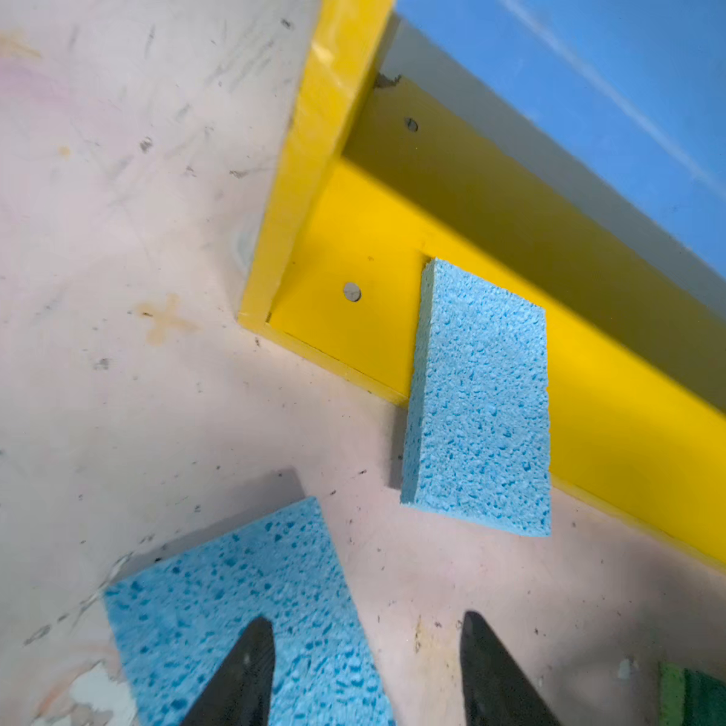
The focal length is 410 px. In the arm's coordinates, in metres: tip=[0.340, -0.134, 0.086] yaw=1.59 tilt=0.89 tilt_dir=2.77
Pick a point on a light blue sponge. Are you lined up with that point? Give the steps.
Light blue sponge: pixel (207, 598)
Going straight down, the gripper lands at: (284, 603)
Gap right in the picture ≈ -0.027 m
Gap up in the picture ≈ 0.003 m
Picture right, in the arm's axes = (cos(yaw), sin(yaw)) = (cos(1.59), sin(1.59)) = (-0.019, 1.000)
Picture up, in the arm's axes = (-sin(yaw), cos(yaw)) = (-1.000, -0.019)
Move = gap right * picture right + gap up * picture up = -0.027 * (-0.019, 1.000) + 0.003 * (-1.000, -0.019) = (-0.002, -0.027) m
Goal = tip + move = (0.340, -0.134) + (-0.002, -0.027) = (0.338, -0.161) m
Length of the move = sqrt((-0.002)^2 + (-0.027)^2) = 0.027 m
Lined up (within 0.02 m)? 0.027 >= 0.02, so no
